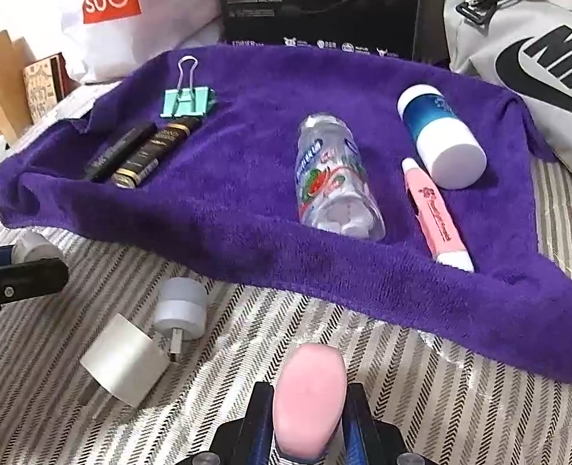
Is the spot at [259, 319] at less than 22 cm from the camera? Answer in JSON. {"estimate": true}
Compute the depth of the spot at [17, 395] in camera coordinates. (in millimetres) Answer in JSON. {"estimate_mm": 140}
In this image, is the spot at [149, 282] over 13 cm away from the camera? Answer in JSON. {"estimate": true}
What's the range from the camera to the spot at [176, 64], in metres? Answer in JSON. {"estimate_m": 0.327}
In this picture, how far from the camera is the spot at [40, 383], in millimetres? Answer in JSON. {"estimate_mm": 144}
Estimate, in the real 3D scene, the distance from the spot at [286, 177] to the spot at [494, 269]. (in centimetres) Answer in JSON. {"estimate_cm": 12.9}
